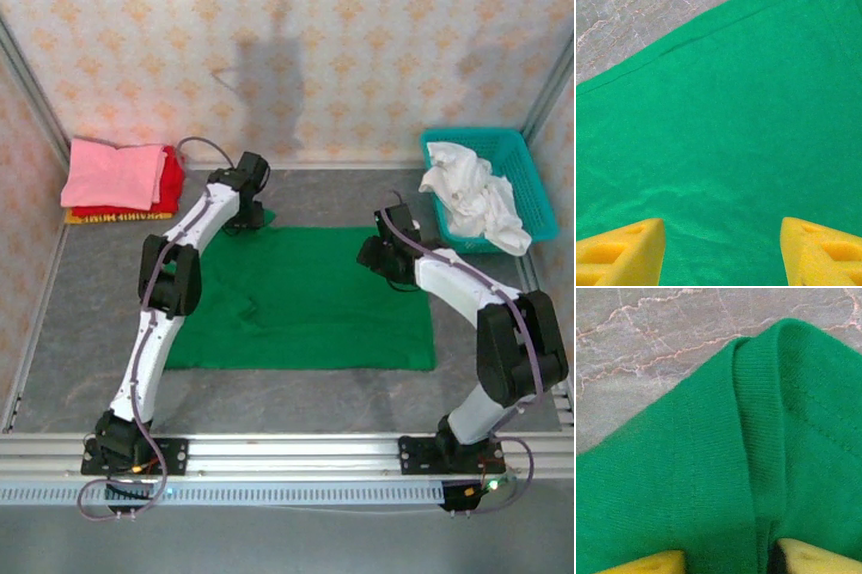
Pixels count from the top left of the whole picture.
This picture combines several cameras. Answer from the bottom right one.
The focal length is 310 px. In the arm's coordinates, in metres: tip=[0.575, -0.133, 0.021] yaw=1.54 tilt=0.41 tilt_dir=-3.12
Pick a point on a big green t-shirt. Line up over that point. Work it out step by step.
Big green t-shirt: at (714, 479)
Going straight down, the gripper lands at: (729, 556)
Offset right in the image ≈ -0.004 m
Offset up in the image ≈ 0.025 m
Image right, in the arm's axes = (cos(yaw), sin(yaw)) = (cos(1.54), sin(1.54)) = (0.031, 1.000)
Image up, in the arm's axes = (-sin(yaw), cos(yaw)) = (-1.000, 0.031)
Move = offset right × image right + offset up × image up = -0.004 × (0.031, 1.000) + 0.025 × (-1.000, 0.031) = (-0.025, -0.003) m
Target = tip + move = (0.575, -0.133) + (-0.025, -0.003) = (0.550, -0.136) m
Distance to move = √((-0.025)² + (-0.003)²) = 0.025 m
Lined up already (within 0.02 m)? 0.025 ≥ 0.02, so no
